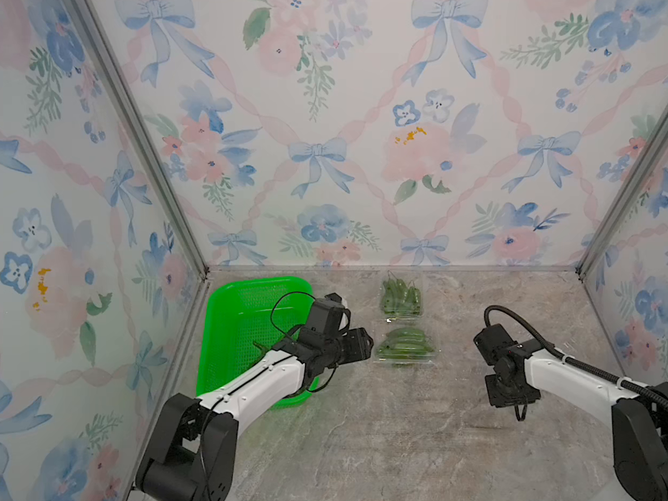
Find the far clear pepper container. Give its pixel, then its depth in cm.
(401, 301), 111.2 cm
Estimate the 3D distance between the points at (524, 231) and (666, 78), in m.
0.448
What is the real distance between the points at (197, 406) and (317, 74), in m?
0.719
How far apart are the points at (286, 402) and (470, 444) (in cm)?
50.8
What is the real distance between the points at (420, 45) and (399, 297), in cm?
59.0
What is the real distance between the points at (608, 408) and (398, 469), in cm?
47.8
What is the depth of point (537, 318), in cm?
112.4
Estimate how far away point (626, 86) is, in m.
0.859
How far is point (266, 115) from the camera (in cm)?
91.3
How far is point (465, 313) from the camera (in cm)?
112.8
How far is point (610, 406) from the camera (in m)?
0.487
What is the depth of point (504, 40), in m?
0.801
